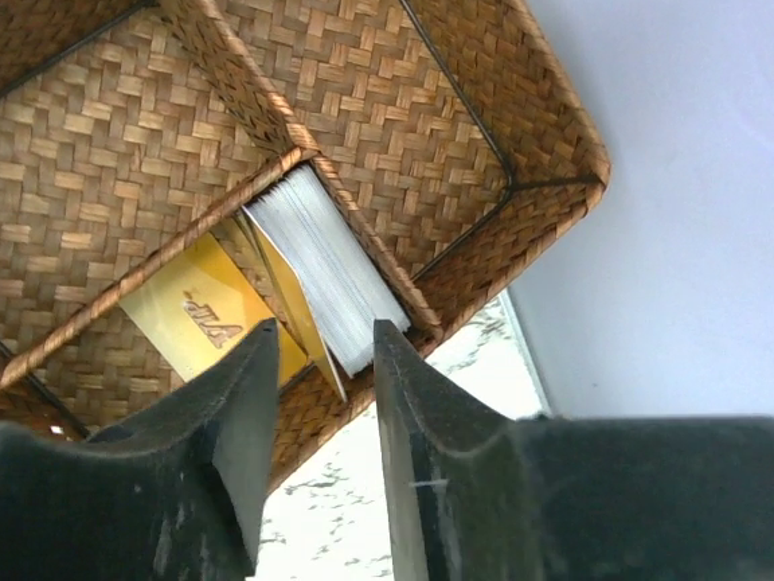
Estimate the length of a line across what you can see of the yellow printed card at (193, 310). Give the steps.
Physical size ≈ 5.4 cm
Opposite edges: (152, 344), (241, 273)
Size in the image = sqrt((241 - 152)^2 + (344 - 273)^2) = 114 px
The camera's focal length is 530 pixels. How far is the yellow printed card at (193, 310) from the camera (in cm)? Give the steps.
Distance from the camera = focal length * physical size / size in the image = 530 * 5.4 / 114 = 25.1 cm
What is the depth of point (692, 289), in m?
0.23
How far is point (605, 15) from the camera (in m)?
0.21
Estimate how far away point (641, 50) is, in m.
0.20
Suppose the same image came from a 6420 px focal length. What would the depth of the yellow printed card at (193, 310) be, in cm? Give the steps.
Distance from the camera = focal length * physical size / size in the image = 6420 * 5.4 / 114 = 304.1 cm
